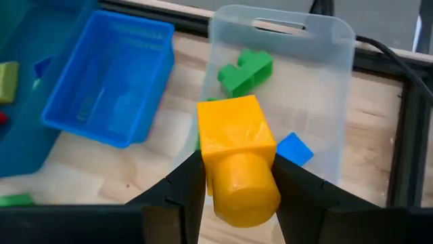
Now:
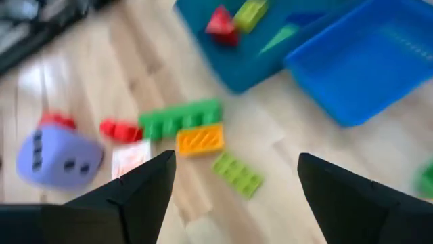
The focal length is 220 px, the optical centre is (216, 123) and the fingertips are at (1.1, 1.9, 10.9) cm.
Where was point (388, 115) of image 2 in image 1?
[167, 109]
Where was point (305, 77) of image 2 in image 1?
[72, 127]
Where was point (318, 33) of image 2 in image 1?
[61, 77]
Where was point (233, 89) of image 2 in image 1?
[30, 172]
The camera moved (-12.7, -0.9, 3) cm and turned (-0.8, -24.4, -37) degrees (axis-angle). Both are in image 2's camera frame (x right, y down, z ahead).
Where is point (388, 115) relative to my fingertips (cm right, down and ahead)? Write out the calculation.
Same point in image 1: (167, 109)
Lens distortion: small
Without the rotation = (167, 109) rotated by (0.8, 24.4, 37) degrees = (275, 109)
Shift in x = 275 − 388 = -113 px
Pixels from centre = 275 − 216 = 59 px
Depth = (focal length × move right − pixels from centre × move ahead) ÷ shift = (220 × (-12.7) − 59 × 3) ÷ (-113) = (-2794 − 177) ÷ (-113) = -2971 ÷ (-113) = 26.3 cm
Right of the camera ≈ 20.8 cm
Down from the camera ≈ -0.9 cm
Offset = (right, down, depth) − fingertips = (20.8, -0.9, 26.3) − (1.1, 1.9, 10.9) = (19.7, -2.8, 15.4) cm
Between the fingers? no
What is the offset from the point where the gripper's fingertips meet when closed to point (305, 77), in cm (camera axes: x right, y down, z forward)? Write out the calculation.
Same point in image 1: (72, 127)
Lens distortion: small
Without the rotation = (72, 127) rotated by (0.8, 24.4, 37) degrees = (199, 76)
Shift in x = 199 − 305 = -106 px
Pixels from centre = 199 − 216 = -17 px
Depth = (focal length × move right − pixels from centre × move ahead) ÷ shift = (220 × (-12.7) − (-17) × 3) ÷ (-106) = (-2794 − (-51)) ÷ (-106) = -2743 ÷ (-106) = 25.9 cm
Right of the camera = (x − centre x) × depth ÷ focal length = (305 − 216) × 25.9 ÷ 220 = 10.5 cm
Down from the camera = (y − centre y) × depth ÷ focal length = (77 − 123) × 25.9 ÷ 220 = -5.4 cm
Offset = (right, down, depth) − fingertips = (10.5, -5.4, 25.9) − (1.1, 1.9, 10.9) = (9.4, -7.3, 15.0) cm
Between the fingers? no
